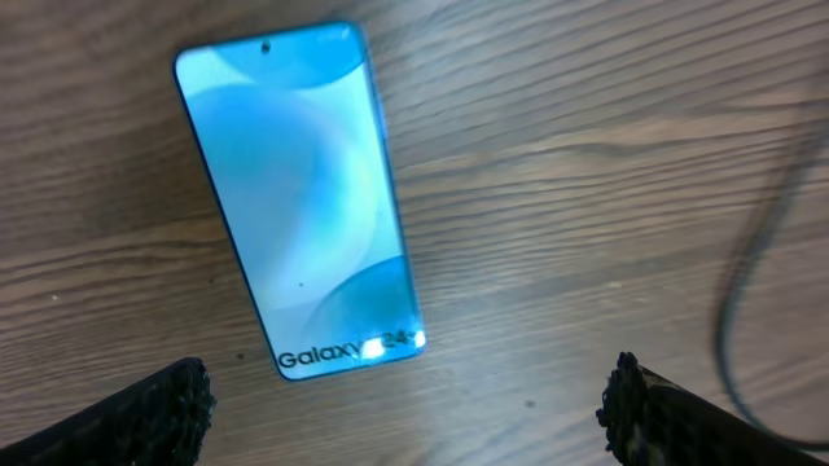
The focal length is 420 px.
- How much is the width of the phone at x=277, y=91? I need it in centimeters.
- 7.3 cm or so.
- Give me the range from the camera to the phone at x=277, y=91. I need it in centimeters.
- Estimated at 16.4 cm.
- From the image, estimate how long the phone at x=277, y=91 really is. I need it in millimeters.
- It measures roughly 155 mm.
